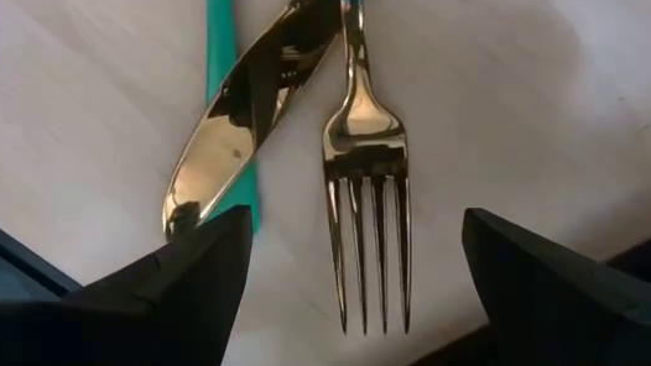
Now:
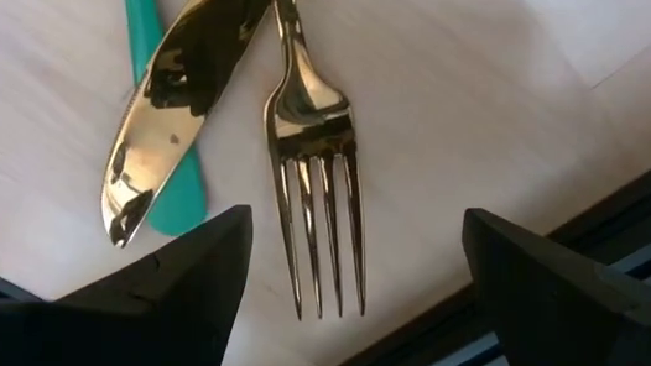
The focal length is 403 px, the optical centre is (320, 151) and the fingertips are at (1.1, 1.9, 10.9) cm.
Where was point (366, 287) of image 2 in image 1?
[411, 307]
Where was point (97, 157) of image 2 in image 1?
[165, 167]
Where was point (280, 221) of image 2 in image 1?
[330, 238]
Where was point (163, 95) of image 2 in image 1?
[231, 114]
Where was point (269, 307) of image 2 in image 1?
[312, 322]
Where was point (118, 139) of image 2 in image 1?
[183, 153]
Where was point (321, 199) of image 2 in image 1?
[370, 219]
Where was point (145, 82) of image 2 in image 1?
[213, 102]
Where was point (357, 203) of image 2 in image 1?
[404, 225]
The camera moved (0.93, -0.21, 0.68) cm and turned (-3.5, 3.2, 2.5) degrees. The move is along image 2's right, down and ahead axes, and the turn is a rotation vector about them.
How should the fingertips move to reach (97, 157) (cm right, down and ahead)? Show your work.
Same point in image 1: (165, 167)
Lens distortion: small
With the camera's turn undone = (165, 167) rotated by (3.5, -3.2, -2.5) degrees = (139, 150)
Disparity in x = 139 − 97 = 42 px
Pixels from centre = 139 − 320 = -181 px
Depth = (focal length × move right − pixels from centre × move ahead) / disparity = (403 × 0.93 − (-181) × 0.68) / 42 = (374.79 − (-123.08)) / 42 = 497.87 / 42 = 11.9 cm
Right of the camera = (x − centre x) × depth / focal length = (97 − 320) × 11.9 / 403 = -6.6 cm
Down from the camera = (y − centre y) × depth / focal length = (157 − 151) × 11.9 / 403 = 0.2 cm
From the fingertips = (right, down, depth) − fingertips = (-6.6, 0.2, 11.9) − (1.1, 1.9, 10.9) = (-7.7, -1.7, 1.0) cm
Between the fingers? no
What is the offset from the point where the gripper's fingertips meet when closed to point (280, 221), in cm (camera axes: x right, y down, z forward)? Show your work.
Same point in image 1: (330, 238)
Lens distortion: small
With the camera's turn undone = (330, 238) rotated by (3.5, -3.2, -2.5) degrees = (311, 213)
Disparity in x = 311 − 280 = 31 px
Pixels from centre = 311 − 320 = -9 px
Depth = (focal length × move right − pixels from centre × move ahead) / disparity = (403 × 0.93 − (-9) × 0.68) / 31 = (374.79 − (-6.12)) / 31 = 380.91 / 31 = 12.3 cm
Right of the camera = (x − centre x) × depth / focal length = (280 − 320) × 12.3 / 403 = -1.2 cm
Down from the camera = (y − centre y) × depth / focal length = (221 − 151) × 12.3 / 403 = 2.1 cm
From the fingertips = (right, down, depth) − fingertips = (-1.2, 2.1, 12.3) − (1.1, 1.9, 10.9) = (-2.3, 0.2, 1.4) cm
Between the fingers? maybe
